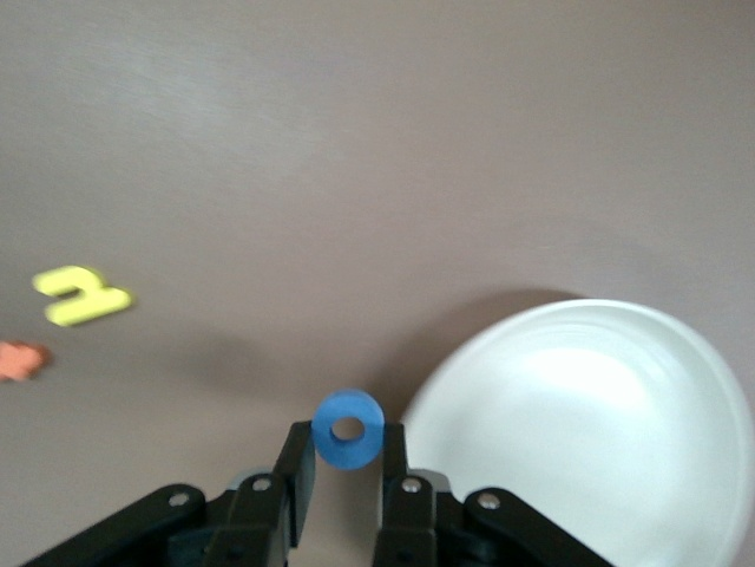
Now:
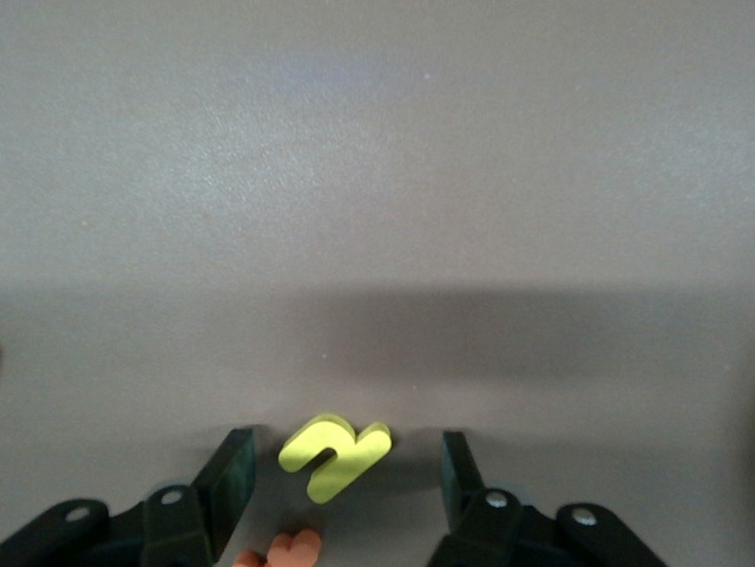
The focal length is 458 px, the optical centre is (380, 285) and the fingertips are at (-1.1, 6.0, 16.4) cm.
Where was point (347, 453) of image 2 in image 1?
[91, 295]
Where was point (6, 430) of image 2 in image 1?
out of view
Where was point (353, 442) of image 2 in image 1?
[100, 291]
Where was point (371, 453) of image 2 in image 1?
[109, 302]
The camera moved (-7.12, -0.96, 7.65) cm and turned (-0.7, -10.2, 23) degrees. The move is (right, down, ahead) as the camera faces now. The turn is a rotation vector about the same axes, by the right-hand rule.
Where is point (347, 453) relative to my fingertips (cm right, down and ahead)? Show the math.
Match in image 1: (91, 295)
Lens distortion: small
Corrected for the turn = (91, 295) rotated by (0.7, 10.2, -23) degrees = (216, 376)
Disparity in x = 216 − 347 = -131 px
Pixels from centre = 216 − 380 = -164 px
Depth = (focal length × move right − pixels from centre × move ahead) / disparity = (458 × (-7.12) − (-164) × 7.65) / (-131) = (-3260.96 − (-1254.6)) / (-131) = -2006.36 / (-131) = 15.3 cm
Right of the camera = (x − centre x) × depth / focal length = (347 − 380) × 15.3 / 458 = -1.1 cm
Down from the camera = (y − centre y) × depth / focal length = (453 − 285) × 15.3 / 458 = 5.6 cm
From the fingertips = (right, down, depth) − fingertips = (-1.1, 5.6, 15.3) − (-1.1, 6.0, 16.4) = (0.0, -0.4, -1.1) cm
Is that point where the fingertips would close? yes
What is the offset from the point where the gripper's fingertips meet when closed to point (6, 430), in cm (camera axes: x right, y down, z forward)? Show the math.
Match in image 1: out of view, so can't triangulate
Estimated depth ≈ 15.9 cm
Right of the camera = (x − centre x) × depth / focal length = (6 − 380) × 15.9 / 458 = -13.0 cm
Down from the camera = (y − centre y) × depth / focal length = (430 − 285) × 15.9 / 458 = 5.0 cm
From the fingertips = (right, down, depth) − fingertips = (-13.0, 5.0, 15.9) − (-1.1, 6.0, 16.4) = (-11.9, -1.0, -0.5) cm
Is that point where the fingertips would close? no
